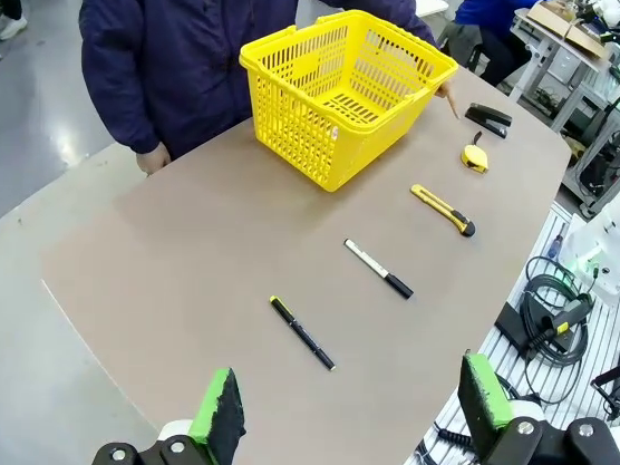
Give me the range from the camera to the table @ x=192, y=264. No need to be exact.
58 cm.
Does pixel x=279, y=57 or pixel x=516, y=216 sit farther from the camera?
Pixel x=516, y=216.
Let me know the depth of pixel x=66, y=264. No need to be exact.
54 cm.
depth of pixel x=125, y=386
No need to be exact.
46 cm.
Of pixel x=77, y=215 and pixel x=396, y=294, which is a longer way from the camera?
Pixel x=77, y=215.
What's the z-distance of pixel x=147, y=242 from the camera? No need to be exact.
59 cm.
